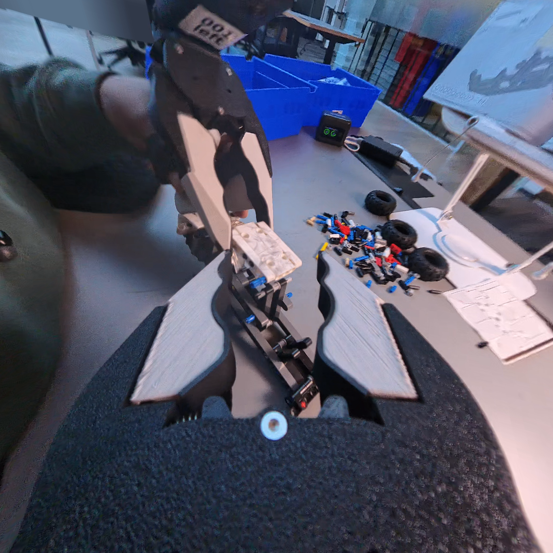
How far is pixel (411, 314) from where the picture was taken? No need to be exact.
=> around 30 centimetres
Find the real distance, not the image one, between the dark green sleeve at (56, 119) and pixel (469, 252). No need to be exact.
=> around 57 centimetres
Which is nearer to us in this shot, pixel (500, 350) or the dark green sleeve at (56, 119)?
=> the dark green sleeve at (56, 119)
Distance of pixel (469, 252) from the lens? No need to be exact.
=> around 39 centimetres
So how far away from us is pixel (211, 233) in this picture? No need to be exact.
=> around 17 centimetres
